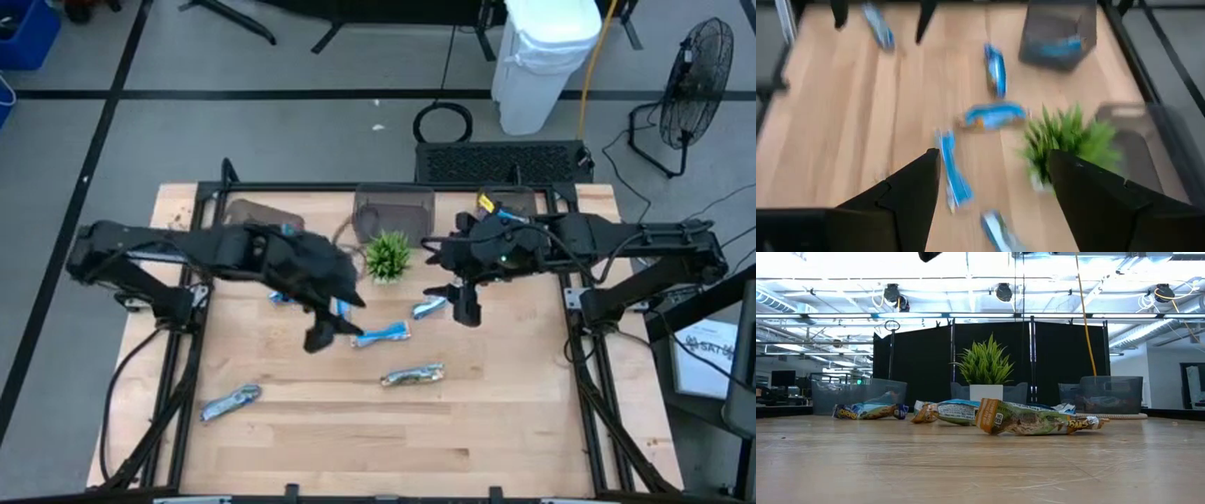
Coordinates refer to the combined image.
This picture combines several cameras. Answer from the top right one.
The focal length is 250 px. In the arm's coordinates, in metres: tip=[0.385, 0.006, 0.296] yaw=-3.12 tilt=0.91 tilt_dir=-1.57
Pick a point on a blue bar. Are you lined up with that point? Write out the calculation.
Blue bar: at (1062, 45)
Spot straight below the gripper: (974, 234)
Offset right in the image: about 0.170 m
Offset up in the image: about 0.329 m
Image right, in the arm's axes = (cos(yaw), sin(yaw)) = (cos(-3.12), sin(-3.12)) = (-1.000, -0.022)
Image up, in the arm's axes = (-sin(yaw), cos(yaw)) = (0.022, -1.000)
Move = offset right * image right + offset up * image up = 0.170 * (-1.000, -0.022) + 0.329 * (0.022, -1.000) = (-0.163, -0.333) m
Target = tip + move = (0.385, 0.006) + (-0.163, -0.333) = (0.222, -0.327) m
Length of the move = sqrt((-0.163)^2 + (-0.333)^2) = 0.371 m
Lined up (within 0.02 m)? 0.371 >= 0.02, so no
